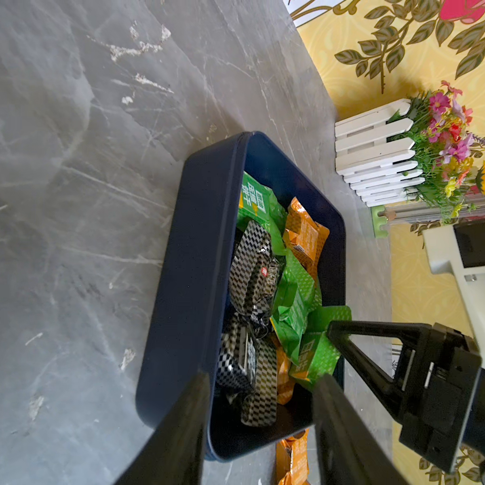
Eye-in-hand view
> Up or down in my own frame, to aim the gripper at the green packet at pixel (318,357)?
down
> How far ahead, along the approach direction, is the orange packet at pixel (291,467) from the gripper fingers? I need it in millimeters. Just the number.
73
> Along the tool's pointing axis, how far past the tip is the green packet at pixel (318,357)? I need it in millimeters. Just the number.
108
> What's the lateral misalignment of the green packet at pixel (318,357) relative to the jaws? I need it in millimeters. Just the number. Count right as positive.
+55
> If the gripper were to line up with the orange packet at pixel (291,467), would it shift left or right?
right
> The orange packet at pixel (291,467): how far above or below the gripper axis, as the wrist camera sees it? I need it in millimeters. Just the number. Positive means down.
+210
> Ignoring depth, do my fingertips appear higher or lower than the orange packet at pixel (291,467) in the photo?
higher
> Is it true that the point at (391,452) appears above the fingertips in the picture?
no
